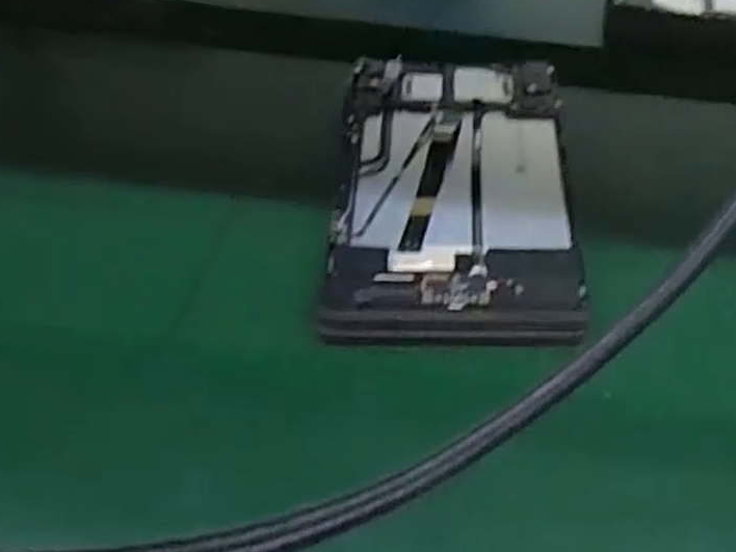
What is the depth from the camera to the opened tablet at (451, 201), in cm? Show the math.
Edge pixels: (451, 65), (451, 344)
True size across the view ≈ 18.5 cm
Size in the image = 344 − 65 = 279 px
Focal length ≈ 810 px
Depth = focal length × true size ÷ size in the image = 810 × 18.5 ÷ 279 = 53.7 cm
